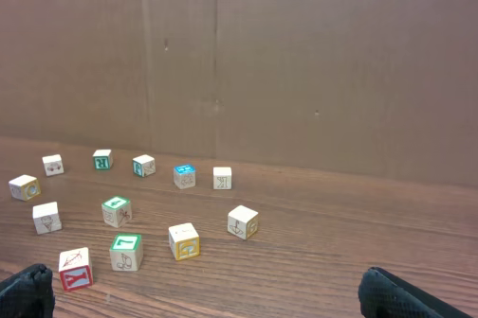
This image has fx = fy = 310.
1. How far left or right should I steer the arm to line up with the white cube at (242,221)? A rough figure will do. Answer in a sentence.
The off-center distance of the white cube at (242,221) from the gripper centerline is 4 cm to the right.
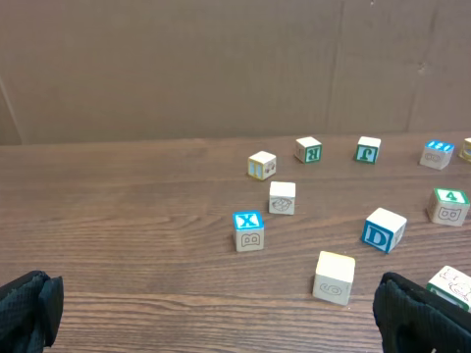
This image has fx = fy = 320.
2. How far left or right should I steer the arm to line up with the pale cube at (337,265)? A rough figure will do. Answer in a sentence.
The off-center distance of the pale cube at (337,265) from the gripper centerline is 12 cm to the right.
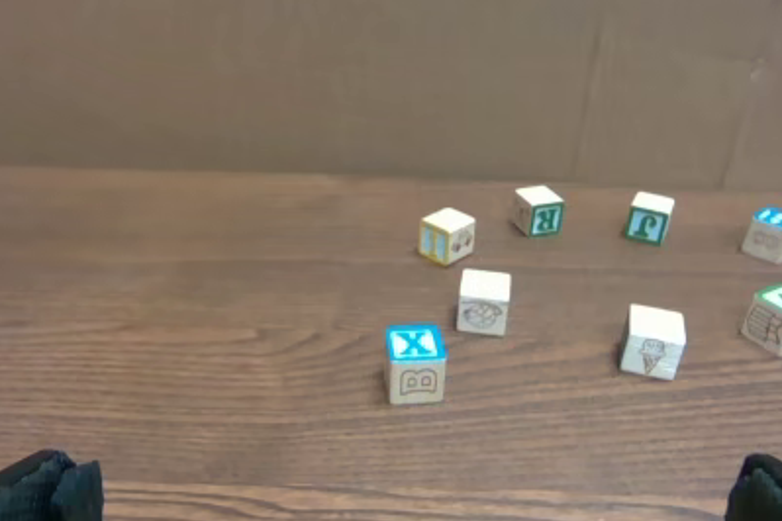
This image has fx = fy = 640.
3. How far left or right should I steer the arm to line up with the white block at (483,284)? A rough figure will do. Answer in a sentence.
The off-center distance of the white block at (483,284) from the gripper centerline is 6 cm to the right.
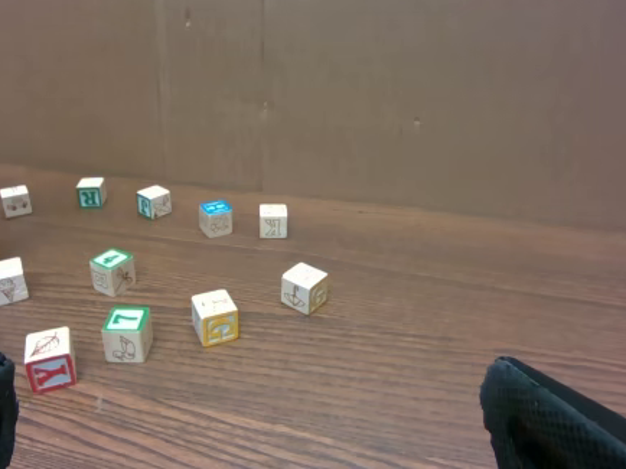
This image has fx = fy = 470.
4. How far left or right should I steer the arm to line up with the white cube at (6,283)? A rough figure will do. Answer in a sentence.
The off-center distance of the white cube at (6,283) from the gripper centerline is 22 cm to the left.
